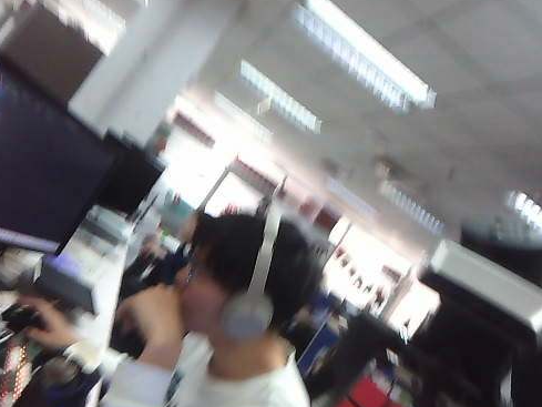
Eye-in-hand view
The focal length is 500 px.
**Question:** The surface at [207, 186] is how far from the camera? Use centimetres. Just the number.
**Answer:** 609.1

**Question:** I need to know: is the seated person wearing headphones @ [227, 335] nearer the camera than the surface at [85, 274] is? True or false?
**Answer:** true

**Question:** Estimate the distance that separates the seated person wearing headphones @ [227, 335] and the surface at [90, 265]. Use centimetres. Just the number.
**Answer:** 131.7

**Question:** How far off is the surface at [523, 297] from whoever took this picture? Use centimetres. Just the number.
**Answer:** 27.0

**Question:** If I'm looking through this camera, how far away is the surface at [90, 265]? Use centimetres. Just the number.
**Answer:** 192.2

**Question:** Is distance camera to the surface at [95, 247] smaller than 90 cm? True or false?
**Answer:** false

